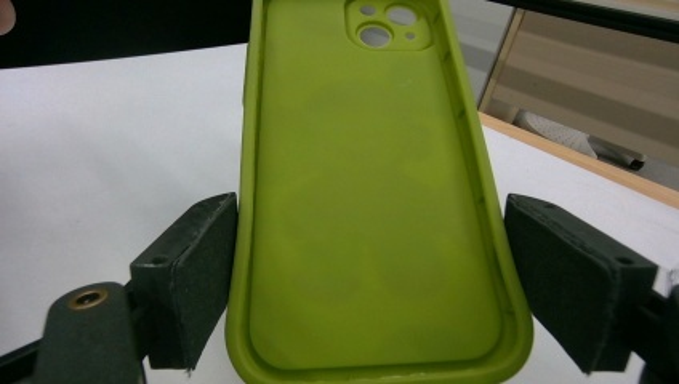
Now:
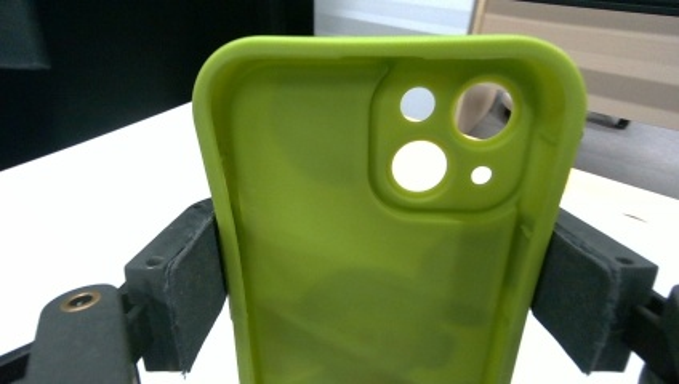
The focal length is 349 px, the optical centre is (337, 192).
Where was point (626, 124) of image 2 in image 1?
[641, 165]
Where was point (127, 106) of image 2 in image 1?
hidden
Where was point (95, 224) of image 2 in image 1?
[131, 118]
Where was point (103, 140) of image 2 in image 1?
[144, 58]
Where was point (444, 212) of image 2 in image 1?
moved
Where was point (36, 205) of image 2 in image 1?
[76, 95]
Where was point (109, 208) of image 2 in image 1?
[146, 108]
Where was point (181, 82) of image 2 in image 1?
hidden
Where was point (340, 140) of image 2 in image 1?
out of view
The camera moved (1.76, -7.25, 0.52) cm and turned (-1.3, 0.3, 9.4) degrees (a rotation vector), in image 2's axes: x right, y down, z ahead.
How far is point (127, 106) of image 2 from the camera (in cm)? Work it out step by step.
Match in image 1: hidden, so can't triangulate
Estimated depth ≈ 117.4 cm
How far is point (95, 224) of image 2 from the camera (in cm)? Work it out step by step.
Match in image 1: (131, 118)
Lens distortion: small
Corrected for the turn = (131, 118) rotated by (1.3, -0.3, -9.4) degrees = (118, 145)
Parallax in y = 145 - 224 = -79 px
Pixels from centre = 145 - 192 = -47 px
Depth = (focal length × move down - pixels from centre × move ahead) / parallax = (349 × (-7.25) - (-47) × 0.52) / (-79) = (-2530.25 - (-24.44)) / (-79) = -2505.81 / (-79) = 31.7 cm
